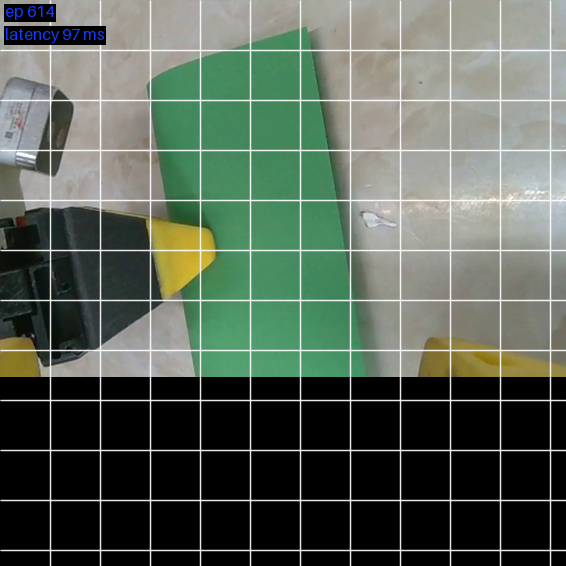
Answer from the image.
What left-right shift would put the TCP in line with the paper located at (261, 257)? Best guess: 17 millimeters to the right.
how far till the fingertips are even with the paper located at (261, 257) The paper located at (261, 257) is 114 millimeters ahead.
